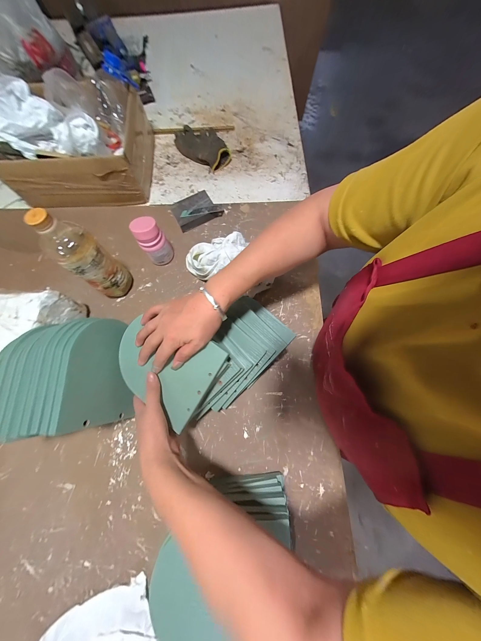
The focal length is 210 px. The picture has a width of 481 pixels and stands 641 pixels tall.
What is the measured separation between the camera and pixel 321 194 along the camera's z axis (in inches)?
11.24

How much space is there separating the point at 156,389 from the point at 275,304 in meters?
0.289

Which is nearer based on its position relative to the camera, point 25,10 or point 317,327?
point 317,327

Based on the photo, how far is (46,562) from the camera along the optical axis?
1.157ft

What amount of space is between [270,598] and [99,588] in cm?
38.5

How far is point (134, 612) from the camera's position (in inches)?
12.89

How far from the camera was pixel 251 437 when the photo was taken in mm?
395

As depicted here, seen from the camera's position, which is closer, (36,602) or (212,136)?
(36,602)

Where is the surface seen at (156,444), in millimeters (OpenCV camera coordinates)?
(-109, 163, 272)

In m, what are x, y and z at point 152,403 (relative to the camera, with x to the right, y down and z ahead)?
(-0.128, 0.121, 0.303)

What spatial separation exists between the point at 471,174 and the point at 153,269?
1.658 ft

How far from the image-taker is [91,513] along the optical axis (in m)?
0.369

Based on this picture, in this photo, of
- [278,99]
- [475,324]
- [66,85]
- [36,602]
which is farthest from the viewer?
[278,99]

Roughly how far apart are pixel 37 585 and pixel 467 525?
24.03 inches

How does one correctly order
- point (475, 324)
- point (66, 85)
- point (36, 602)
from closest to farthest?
point (475, 324)
point (36, 602)
point (66, 85)

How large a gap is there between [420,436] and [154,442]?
0.283 meters

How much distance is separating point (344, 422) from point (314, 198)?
0.285m

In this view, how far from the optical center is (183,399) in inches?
12.33

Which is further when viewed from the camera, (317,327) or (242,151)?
(242,151)

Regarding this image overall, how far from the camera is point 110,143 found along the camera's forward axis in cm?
52.2

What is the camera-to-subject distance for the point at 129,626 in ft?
1.076

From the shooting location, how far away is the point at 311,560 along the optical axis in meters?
0.344

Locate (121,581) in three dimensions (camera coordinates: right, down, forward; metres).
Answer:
(-0.196, 0.430, 0.343)
